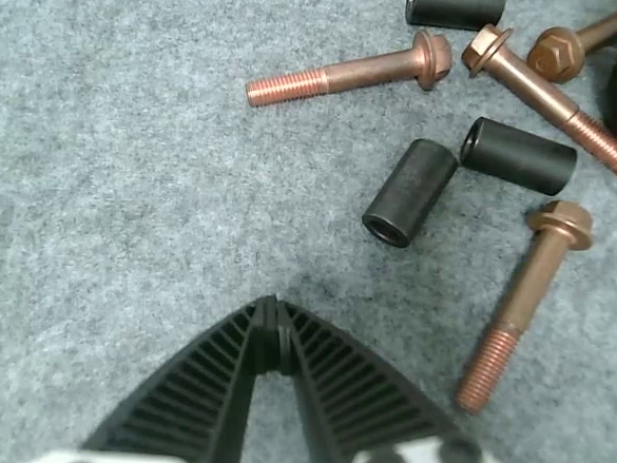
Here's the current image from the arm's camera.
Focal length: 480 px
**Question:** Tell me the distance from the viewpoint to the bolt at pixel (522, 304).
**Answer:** 15.2 cm.

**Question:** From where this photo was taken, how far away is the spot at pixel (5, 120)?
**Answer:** 17.2 cm.

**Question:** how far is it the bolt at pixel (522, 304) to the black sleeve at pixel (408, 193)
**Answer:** 5.0 cm.

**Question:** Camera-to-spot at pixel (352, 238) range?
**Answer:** 16.5 cm.

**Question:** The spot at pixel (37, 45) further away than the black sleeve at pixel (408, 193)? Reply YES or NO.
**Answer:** YES.

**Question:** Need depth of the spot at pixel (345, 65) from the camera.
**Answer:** 17.4 cm.

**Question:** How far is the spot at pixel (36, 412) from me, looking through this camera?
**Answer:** 14.4 cm.

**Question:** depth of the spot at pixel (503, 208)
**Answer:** 17.1 cm.

